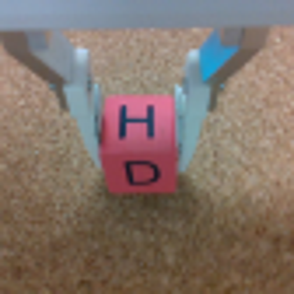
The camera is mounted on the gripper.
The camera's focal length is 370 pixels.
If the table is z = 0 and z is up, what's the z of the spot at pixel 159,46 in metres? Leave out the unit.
0.00
